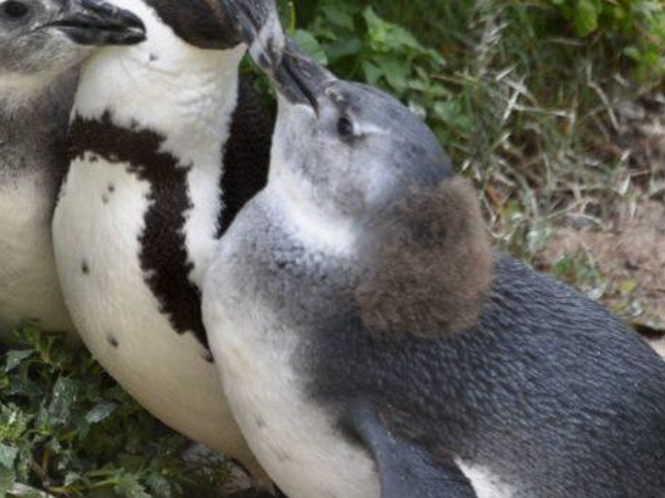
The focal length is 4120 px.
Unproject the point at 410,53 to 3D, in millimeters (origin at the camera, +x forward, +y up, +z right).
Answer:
(9428, 447, 178)

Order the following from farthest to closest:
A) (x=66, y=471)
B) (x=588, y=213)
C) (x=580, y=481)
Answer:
(x=588, y=213)
(x=66, y=471)
(x=580, y=481)

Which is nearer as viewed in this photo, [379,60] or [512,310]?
[512,310]

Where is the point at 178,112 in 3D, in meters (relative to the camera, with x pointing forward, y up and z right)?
(7.49, 0.25, -0.28)

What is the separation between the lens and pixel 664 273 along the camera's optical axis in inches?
388

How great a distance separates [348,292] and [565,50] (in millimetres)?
3587

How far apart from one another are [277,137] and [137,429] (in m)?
1.15

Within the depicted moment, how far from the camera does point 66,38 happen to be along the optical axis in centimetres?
749

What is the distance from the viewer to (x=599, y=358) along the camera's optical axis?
22.8ft

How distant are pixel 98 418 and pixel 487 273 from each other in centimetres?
124

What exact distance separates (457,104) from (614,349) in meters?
2.71

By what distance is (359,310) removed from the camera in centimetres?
681

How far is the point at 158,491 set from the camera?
7949 millimetres

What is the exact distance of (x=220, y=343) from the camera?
23.1 feet

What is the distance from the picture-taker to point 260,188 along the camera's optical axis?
7.76m

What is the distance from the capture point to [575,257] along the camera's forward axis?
9534 millimetres

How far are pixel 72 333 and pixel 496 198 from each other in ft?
6.13

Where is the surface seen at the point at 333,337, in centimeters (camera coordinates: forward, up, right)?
(682, -15, 0)

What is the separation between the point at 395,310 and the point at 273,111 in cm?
162

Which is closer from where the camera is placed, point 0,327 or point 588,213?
point 0,327

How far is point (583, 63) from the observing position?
33.7 ft

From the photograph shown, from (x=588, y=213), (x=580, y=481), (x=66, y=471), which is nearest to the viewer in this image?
(x=580, y=481)

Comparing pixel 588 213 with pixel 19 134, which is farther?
pixel 588 213
